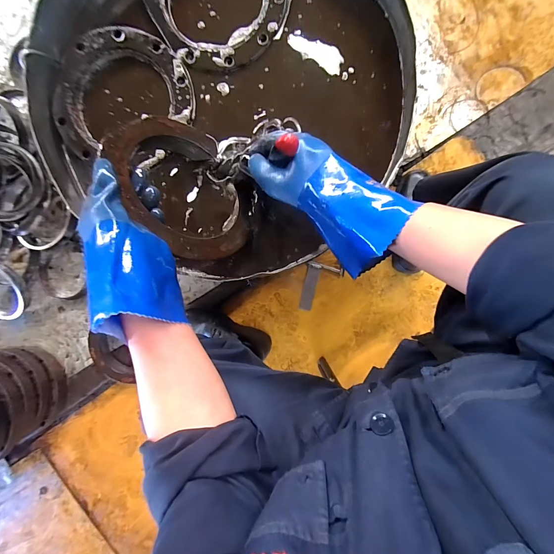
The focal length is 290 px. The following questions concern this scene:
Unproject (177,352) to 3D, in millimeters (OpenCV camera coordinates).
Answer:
(-106, 81, 312)

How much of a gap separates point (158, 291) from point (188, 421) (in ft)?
0.451

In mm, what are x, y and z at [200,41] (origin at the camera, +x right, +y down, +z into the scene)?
(-122, -376, 473)

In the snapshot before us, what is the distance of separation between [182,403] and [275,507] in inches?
5.10

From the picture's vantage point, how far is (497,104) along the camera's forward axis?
2.536 feet

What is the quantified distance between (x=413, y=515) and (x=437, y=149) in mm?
836

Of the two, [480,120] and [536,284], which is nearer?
[536,284]

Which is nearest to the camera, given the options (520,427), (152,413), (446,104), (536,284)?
(520,427)

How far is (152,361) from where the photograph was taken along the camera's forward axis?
307 millimetres

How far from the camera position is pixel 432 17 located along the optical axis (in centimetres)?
78.2

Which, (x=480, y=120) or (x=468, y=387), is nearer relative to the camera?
(x=468, y=387)

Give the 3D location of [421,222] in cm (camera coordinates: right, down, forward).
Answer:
(14.0, -5.3, 27.9)

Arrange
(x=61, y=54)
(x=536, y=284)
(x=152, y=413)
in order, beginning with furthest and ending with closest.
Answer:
(x=61, y=54) → (x=152, y=413) → (x=536, y=284)

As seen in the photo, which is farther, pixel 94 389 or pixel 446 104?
pixel 94 389

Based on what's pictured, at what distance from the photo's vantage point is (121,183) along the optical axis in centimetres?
35.6

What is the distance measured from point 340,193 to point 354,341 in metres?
0.590

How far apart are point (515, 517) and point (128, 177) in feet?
1.491

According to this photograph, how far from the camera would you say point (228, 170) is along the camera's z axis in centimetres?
47.8

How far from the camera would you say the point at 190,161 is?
0.478 metres

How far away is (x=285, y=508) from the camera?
0.766ft

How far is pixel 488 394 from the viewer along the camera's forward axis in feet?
0.676

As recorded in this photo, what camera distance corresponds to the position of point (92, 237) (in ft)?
1.033

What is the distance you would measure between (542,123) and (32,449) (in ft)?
5.722
